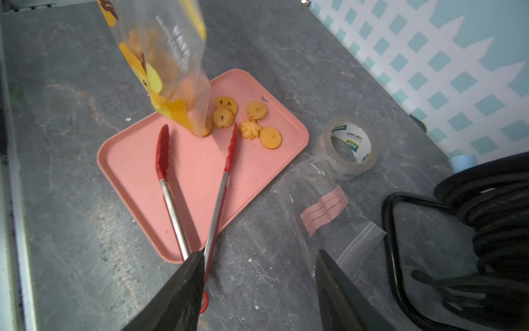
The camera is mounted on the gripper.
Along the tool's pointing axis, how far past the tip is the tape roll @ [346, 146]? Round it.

28 cm more.

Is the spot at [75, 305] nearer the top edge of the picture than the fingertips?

No.

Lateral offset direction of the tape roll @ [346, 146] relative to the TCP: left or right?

I'd say right.

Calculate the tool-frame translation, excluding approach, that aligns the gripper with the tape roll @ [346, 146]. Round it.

Move the gripper 17 cm right and 6 cm down.

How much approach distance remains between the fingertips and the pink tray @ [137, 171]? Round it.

19 cm more.

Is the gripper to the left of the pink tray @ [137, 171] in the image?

no

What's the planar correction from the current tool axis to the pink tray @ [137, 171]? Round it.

Move 19 cm left and 6 cm down.

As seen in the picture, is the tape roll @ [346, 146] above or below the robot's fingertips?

In the picture, the tape roll @ [346, 146] is above the robot's fingertips.

